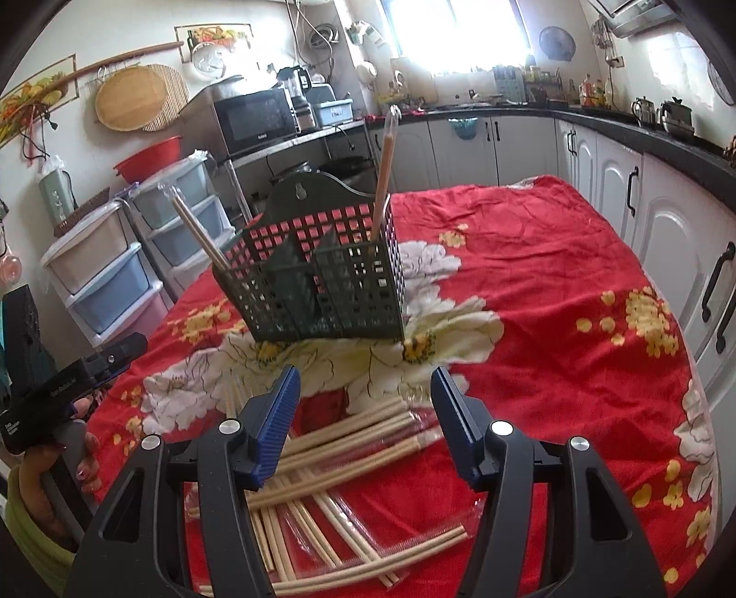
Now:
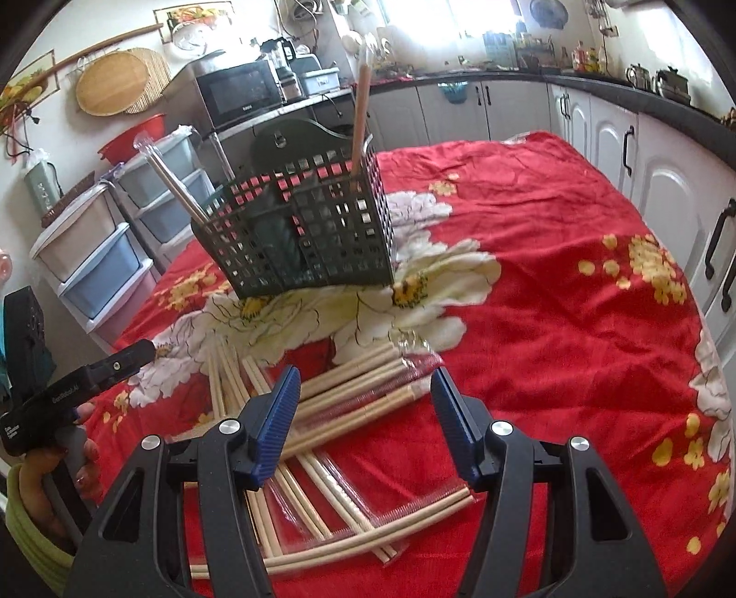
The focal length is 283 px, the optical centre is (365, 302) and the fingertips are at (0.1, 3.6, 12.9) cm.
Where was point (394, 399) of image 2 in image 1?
[401, 449]
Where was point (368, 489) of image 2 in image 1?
[376, 525]
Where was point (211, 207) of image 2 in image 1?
[231, 251]
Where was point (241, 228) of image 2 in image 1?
[262, 279]
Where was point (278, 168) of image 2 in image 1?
[297, 217]
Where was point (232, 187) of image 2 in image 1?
[252, 232]
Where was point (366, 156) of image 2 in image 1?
[384, 222]
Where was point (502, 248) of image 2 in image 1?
[506, 306]
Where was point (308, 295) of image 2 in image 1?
[323, 346]
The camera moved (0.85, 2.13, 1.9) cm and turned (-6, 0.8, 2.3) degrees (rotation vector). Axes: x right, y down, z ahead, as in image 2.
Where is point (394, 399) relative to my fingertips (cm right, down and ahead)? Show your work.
In image 1: (401, 449)
Lens distortion: too large to triangulate
Depth ≈ 16.7 cm
Right of the camera ≈ 1.8 cm
Down from the camera ≈ 6.0 cm
From the fingertips = (right, down, depth) - fingertips = (1.8, 6.0, 16.7) - (0.1, 3.6, 12.9) = (1.7, 2.4, 3.8) cm
Would closing now pinch that exact spot? no
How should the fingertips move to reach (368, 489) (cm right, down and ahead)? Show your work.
In image 1: (376, 525)
Lens distortion: too large to triangulate
Depth ≈ 13.4 cm
Right of the camera ≈ 0.2 cm
Down from the camera ≈ 10.5 cm
From the fingertips = (right, down, depth) - fingertips = (0.2, 10.5, 13.4) - (0.1, 3.6, 12.9) = (0.1, 6.9, 0.5) cm
Would closing now pinch that exact spot? no
